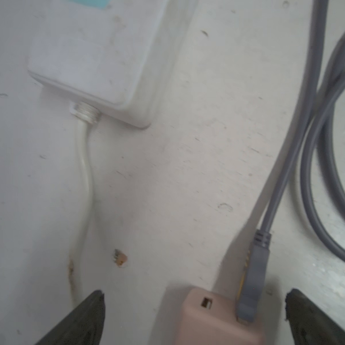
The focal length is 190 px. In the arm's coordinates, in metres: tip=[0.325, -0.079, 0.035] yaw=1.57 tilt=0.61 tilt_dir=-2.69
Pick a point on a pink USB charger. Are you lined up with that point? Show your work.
Pink USB charger: pixel (211, 323)
Going straight down, the gripper lands at: (198, 278)
Error right in the image ≈ 0.011 m
Error up in the image ≈ -0.011 m
Image right, in the arm's axes = (cos(yaw), sin(yaw)) = (cos(1.57), sin(1.57)) = (0.001, 1.000)
Image up, in the arm's axes = (-sin(yaw), cos(yaw)) = (-1.000, 0.001)
Move = error right × image right + error up × image up = 0.011 × (0.001, 1.000) + (-0.011) × (-1.000, 0.001) = (0.011, 0.011) m
Goal = tip + move = (0.325, -0.079) + (0.011, 0.011) = (0.336, -0.068) m
Distance to move = √(0.011² + 0.011²) = 0.016 m
Lined up (within 0.02 m)? 0.016 < 0.02, so yes
